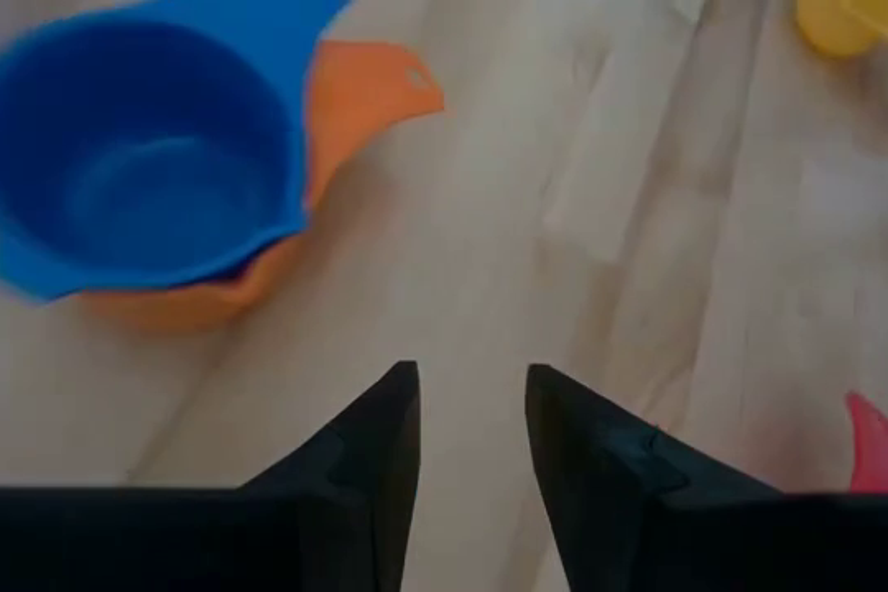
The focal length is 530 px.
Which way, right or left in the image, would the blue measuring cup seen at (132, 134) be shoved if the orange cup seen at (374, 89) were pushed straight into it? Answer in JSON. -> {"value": "left"}
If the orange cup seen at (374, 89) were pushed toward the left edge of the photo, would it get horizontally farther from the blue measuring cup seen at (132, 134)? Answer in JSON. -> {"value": "no"}
